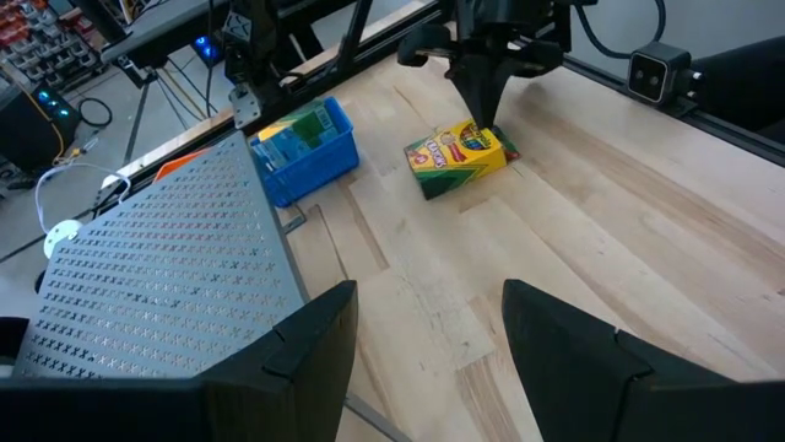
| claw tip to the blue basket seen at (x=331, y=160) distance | 42 cm |
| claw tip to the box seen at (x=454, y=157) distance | 34 cm |
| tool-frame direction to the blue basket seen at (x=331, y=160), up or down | down |
